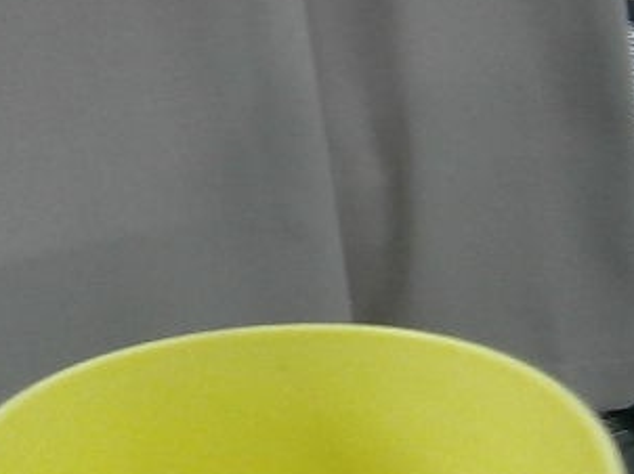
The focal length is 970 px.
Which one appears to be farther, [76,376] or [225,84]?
[225,84]

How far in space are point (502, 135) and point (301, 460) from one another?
0.666 metres

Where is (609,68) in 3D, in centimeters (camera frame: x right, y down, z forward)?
(22.0, -12.9, 76.0)

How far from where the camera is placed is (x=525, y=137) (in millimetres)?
793

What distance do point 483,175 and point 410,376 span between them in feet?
2.206

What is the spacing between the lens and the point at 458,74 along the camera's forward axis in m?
0.768

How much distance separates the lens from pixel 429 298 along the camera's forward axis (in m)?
0.841

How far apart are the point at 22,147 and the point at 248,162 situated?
18.3 cm

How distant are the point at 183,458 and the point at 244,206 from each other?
64.1 cm

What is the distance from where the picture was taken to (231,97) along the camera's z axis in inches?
29.94

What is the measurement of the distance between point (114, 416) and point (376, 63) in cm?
65.2

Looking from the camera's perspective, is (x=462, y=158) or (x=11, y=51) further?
(x=462, y=158)

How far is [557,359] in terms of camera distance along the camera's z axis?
86.8cm

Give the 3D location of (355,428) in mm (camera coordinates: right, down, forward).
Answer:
(6, 29, 149)

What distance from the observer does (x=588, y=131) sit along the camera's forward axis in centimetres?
79.2

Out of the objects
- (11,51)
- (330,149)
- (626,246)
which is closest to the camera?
(11,51)

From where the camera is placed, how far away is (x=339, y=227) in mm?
774

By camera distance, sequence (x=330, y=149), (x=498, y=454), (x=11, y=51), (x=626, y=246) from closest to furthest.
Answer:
(x=498, y=454)
(x=11, y=51)
(x=330, y=149)
(x=626, y=246)

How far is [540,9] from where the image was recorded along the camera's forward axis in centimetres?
74.5

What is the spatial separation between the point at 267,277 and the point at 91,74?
0.218 m

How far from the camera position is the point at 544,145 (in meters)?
0.798

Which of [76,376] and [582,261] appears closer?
[76,376]

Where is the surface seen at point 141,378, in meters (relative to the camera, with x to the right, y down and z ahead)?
(-0.026, 0.021, 0.146)
